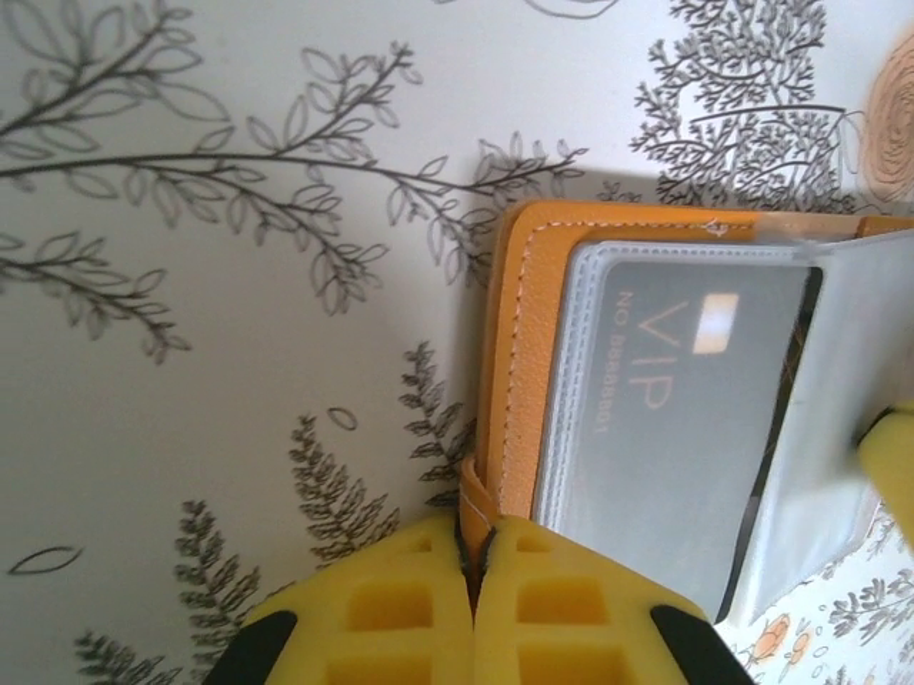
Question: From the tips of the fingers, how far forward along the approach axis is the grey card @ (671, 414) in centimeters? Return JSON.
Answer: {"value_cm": 1.9}

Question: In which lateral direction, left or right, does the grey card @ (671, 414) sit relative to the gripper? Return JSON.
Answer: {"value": "right"}

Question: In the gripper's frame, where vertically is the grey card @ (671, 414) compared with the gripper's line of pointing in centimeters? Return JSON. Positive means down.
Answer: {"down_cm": -1.4}

